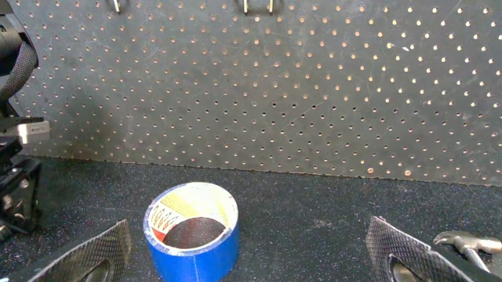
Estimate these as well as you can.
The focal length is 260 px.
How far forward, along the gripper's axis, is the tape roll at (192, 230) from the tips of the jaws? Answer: 13.3 centimetres.
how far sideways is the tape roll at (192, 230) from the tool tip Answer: Left 6.7 centimetres.
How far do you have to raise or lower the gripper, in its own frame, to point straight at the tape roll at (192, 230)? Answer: Down 14.9 centimetres.
